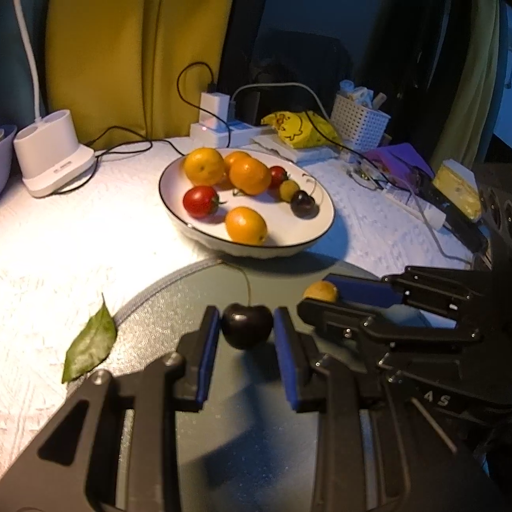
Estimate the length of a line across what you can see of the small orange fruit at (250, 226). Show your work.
Physical size ≈ 3.4 cm
Edge pixels: (224, 222), (267, 229)
Size in the image = √((267 - 224)² + (229 - 222)²) = 44 px
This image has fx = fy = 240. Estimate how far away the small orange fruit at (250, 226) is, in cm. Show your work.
Distance = focal length · physical size / size in the image = 240 · 3.4 / 44 = 18.5 cm
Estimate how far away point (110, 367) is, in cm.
11.8
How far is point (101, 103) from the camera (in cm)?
25.2
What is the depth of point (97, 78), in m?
0.216
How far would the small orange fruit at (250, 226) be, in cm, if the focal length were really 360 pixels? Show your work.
Distance = focal length · physical size / size in the image = 360 · 3.4 / 44 = 27.8 cm
